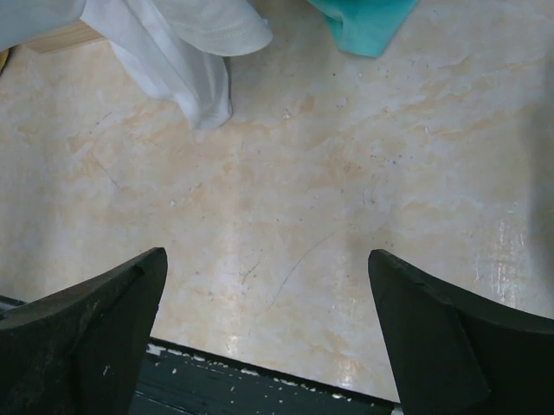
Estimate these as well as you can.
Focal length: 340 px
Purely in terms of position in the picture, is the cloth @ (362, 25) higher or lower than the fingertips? Higher
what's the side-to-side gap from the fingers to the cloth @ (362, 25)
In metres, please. 0.083 m right
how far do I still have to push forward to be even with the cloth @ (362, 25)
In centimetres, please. About 24.8 cm
